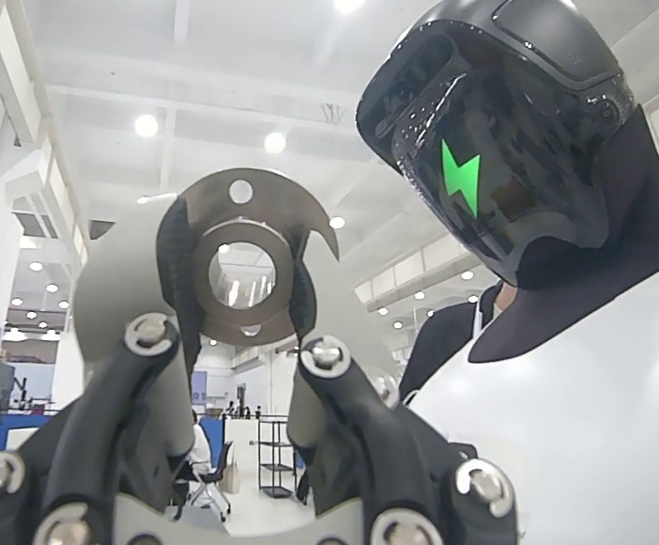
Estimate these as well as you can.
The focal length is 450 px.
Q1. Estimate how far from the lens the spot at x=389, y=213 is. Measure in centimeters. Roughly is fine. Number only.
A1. 776

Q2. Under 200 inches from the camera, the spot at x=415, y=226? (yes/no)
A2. No

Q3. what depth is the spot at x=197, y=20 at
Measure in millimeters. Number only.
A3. 4397

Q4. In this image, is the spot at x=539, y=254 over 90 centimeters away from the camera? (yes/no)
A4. No

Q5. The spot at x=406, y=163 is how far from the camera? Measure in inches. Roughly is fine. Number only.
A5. 16

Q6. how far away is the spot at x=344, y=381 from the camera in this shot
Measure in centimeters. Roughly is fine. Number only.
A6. 8

